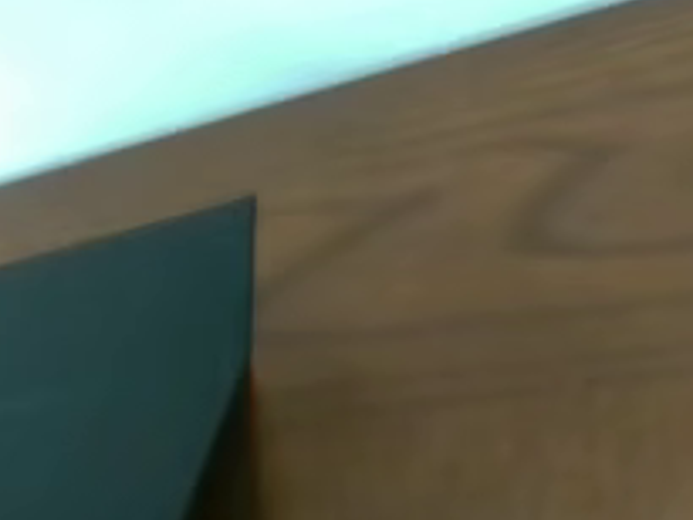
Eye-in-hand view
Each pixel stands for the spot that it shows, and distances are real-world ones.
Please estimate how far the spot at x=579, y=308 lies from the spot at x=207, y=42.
Somewhere around 8.7 in.

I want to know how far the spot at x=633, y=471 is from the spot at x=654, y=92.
They're about 5.9 in apart.

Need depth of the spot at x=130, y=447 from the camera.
It's 17.7 in away.

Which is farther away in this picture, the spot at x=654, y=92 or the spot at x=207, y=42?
It's the spot at x=207, y=42.

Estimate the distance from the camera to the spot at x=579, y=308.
Roughly 15.6 in.

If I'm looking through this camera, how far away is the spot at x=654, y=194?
Approximately 15.8 in.

